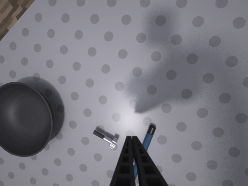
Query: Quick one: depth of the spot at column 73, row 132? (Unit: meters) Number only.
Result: 0.213
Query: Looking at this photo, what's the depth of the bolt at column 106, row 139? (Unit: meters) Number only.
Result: 0.190
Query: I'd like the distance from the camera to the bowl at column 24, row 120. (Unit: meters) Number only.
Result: 0.223
